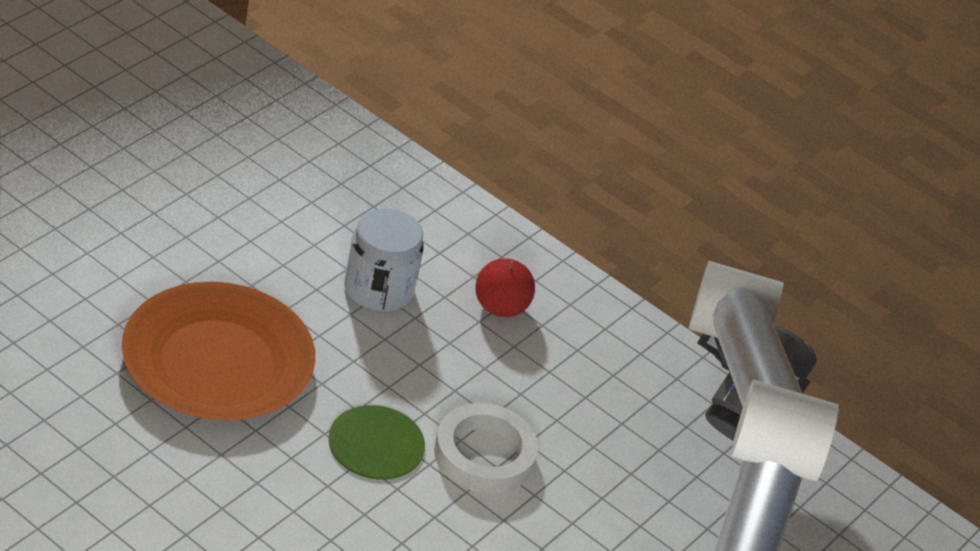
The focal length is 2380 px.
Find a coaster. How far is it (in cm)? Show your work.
Position in the image: (377, 442)
Opposite edges: (329, 432), (423, 451)
Size in the image = sqrt((423 - 329)^2 + (451 - 432)^2) = 96 px
True size ≈ 10.4 cm
Depth = focal length * true size / size in the image = 2380 * 10.4 / 96 = 257.8 cm
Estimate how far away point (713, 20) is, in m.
4.466
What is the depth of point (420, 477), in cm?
254.1
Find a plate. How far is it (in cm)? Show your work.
Position in the image: (218, 350)
Opposite edges: (122, 350), (315, 350)
Size in the image = 315 - 122 = 193 px
True size ≈ 21.1 cm
Depth = focal length * true size / size in the image = 2380 * 21.1 / 193 = 260.2 cm
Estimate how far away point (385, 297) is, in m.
2.692
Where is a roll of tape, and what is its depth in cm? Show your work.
Position in the image: (478, 473)
Opposite edges: (436, 436), (534, 460)
Size in the image = sqrt((534 - 436)^2 + (460 - 436)^2) = 101 px
True size ≈ 10.9 cm
Depth = focal length * true size / size in the image = 2380 * 10.9 / 101 = 256.9 cm
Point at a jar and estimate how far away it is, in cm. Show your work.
Position in the image: (384, 259)
Opposite edges: (374, 309), (394, 210)
Size in the image = sqrt((394 - 374)^2 + (309 - 210)^2) = 101 px
True size ≈ 11.5 cm
Depth = focal length * true size / size in the image = 2380 * 11.5 / 101 = 271.0 cm
